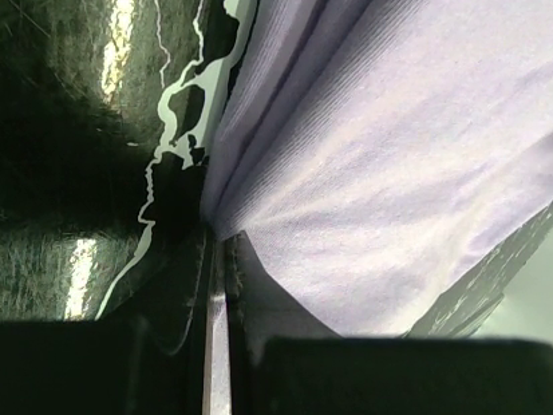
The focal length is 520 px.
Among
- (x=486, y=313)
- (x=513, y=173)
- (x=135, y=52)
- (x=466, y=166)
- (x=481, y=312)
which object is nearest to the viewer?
(x=135, y=52)

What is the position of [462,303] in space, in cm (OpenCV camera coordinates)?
(21.0, 10.8, 62.3)

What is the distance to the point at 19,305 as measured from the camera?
11.9 centimetres

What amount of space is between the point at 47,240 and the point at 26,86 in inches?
1.56

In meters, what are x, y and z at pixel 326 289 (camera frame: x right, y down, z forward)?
(0.017, 0.028, 0.188)

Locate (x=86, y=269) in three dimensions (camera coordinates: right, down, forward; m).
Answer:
(-0.047, 0.015, 0.127)

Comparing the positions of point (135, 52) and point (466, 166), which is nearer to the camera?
point (135, 52)

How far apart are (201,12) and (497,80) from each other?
102mm

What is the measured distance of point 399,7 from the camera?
0.110m

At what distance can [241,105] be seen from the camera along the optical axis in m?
0.119

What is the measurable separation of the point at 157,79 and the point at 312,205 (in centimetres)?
6.0

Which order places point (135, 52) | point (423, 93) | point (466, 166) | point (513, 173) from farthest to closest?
point (513, 173) → point (466, 166) → point (423, 93) → point (135, 52)

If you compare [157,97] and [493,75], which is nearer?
[157,97]

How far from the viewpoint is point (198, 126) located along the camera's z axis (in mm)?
121

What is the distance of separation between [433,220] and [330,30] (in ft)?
0.369

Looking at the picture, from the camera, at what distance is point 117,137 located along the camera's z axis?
106mm

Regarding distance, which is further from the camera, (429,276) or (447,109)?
(429,276)

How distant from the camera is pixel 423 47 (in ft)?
0.406

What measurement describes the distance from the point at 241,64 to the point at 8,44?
0.053 m

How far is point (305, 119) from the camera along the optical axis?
0.388 feet

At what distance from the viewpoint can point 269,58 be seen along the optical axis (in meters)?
0.114

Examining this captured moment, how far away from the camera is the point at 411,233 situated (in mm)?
202

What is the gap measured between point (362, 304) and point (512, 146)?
0.279 feet
